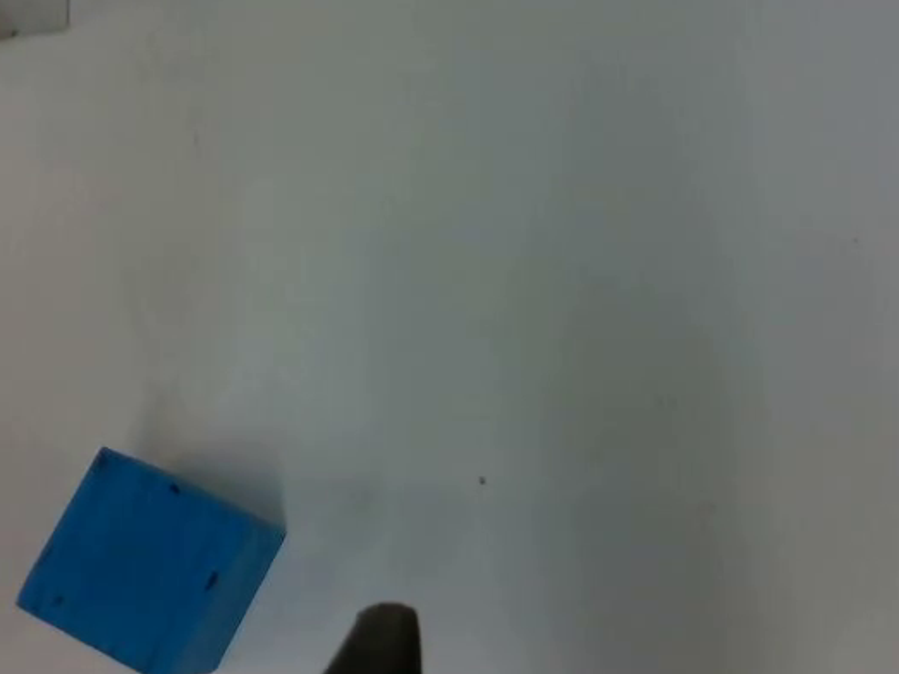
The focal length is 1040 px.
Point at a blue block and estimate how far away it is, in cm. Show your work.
Position in the image: (150, 568)
Edges: (60, 522), (241, 616)
Size in pixels = √((241 - 60)² + (616 - 522)²) = 204 px
Actual size ≈ 6.2 cm
Depth = focal length × actual size / size in pixels = 1040 × 6.2 / 204 = 31.6 cm
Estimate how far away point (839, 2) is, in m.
0.368
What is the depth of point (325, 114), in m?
0.374
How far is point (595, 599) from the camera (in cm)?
33.0
